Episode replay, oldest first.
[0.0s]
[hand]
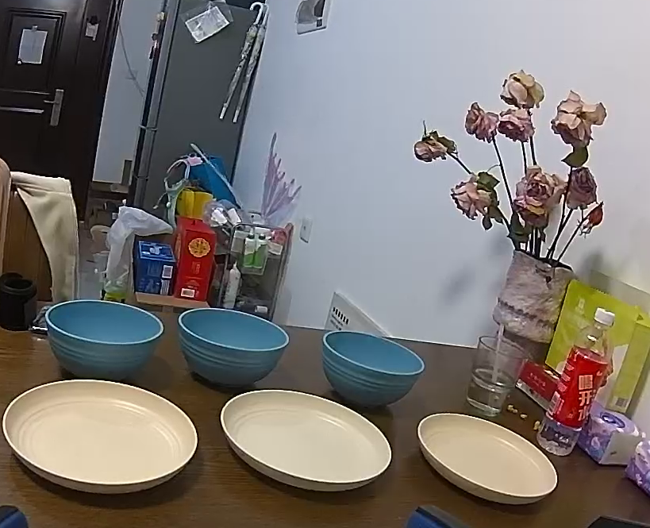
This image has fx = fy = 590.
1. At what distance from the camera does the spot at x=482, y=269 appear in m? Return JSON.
{"result_m": 1.38}
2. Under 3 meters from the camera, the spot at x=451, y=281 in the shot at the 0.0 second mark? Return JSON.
{"result": true}
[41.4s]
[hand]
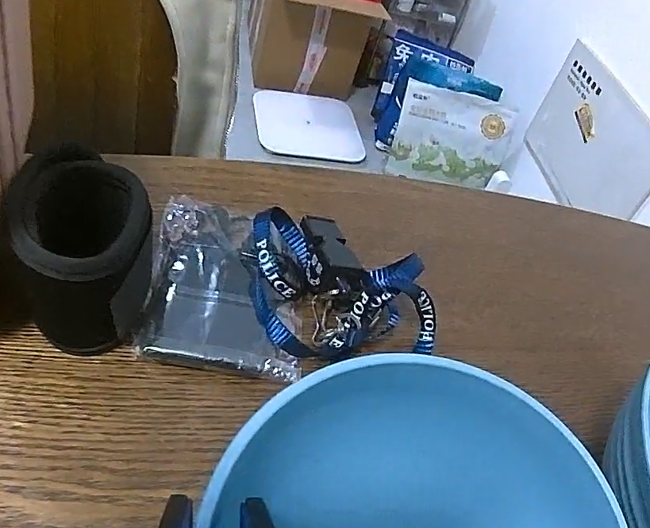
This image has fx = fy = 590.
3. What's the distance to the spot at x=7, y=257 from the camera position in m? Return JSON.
{"result_m": 0.21}
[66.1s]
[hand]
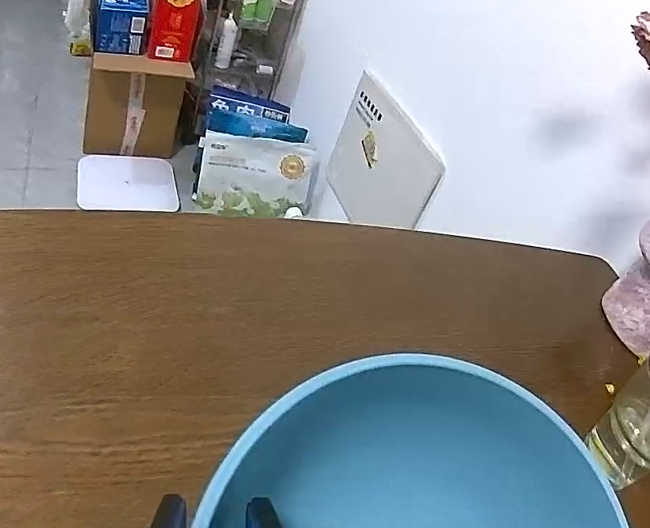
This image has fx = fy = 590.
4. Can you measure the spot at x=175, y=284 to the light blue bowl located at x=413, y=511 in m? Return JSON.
{"result_m": 0.31}
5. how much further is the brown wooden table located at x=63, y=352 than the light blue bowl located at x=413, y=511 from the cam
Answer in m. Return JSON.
{"result_m": 0.18}
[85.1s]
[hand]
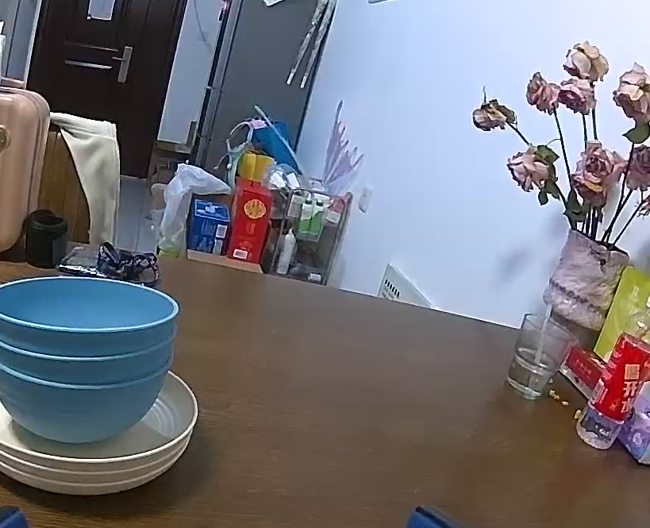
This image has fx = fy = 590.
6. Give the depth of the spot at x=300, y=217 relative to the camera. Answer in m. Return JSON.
{"result_m": 2.39}
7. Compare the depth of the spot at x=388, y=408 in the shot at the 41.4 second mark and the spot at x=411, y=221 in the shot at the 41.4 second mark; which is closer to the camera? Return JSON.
{"result": "spot at x=388, y=408 in the shot at the 41.4 second mark"}
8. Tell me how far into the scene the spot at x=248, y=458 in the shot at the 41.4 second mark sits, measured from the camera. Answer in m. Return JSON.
{"result_m": 0.15}
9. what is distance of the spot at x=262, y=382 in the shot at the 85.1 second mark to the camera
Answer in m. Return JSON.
{"result_m": 0.64}
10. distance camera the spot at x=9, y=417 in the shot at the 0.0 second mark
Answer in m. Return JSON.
{"result_m": 0.50}
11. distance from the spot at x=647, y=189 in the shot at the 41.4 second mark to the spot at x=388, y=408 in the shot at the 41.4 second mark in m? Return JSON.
{"result_m": 1.12}
